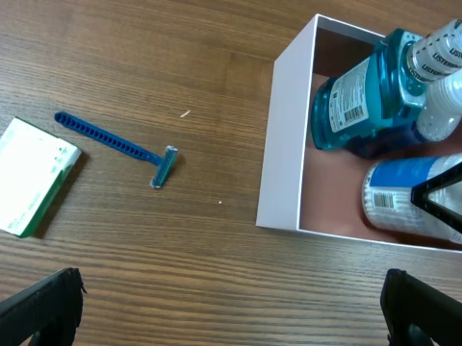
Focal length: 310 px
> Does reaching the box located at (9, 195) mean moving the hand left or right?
The answer is left.
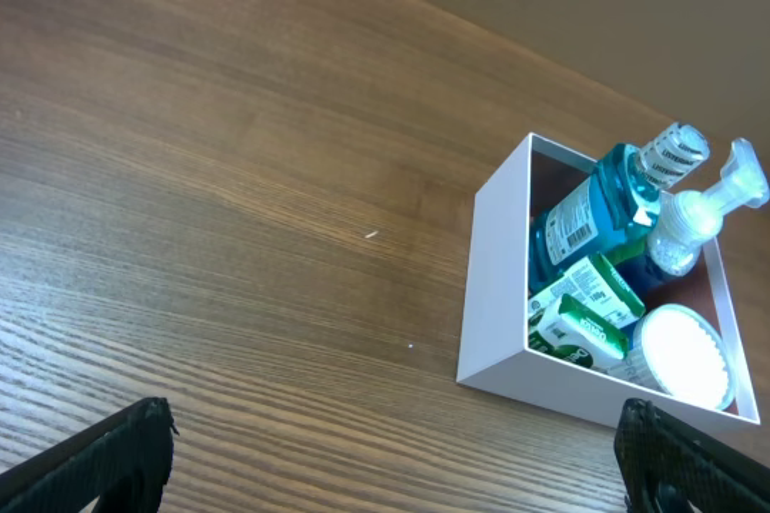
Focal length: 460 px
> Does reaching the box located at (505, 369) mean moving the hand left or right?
The answer is right.
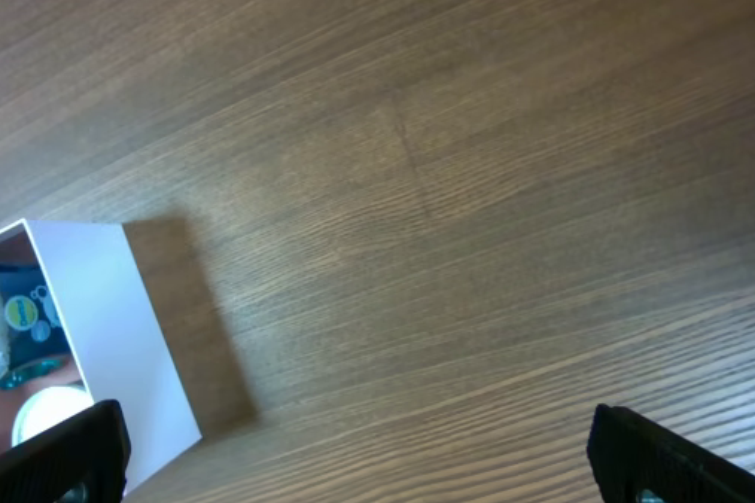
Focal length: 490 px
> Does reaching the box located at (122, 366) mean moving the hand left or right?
The answer is left.
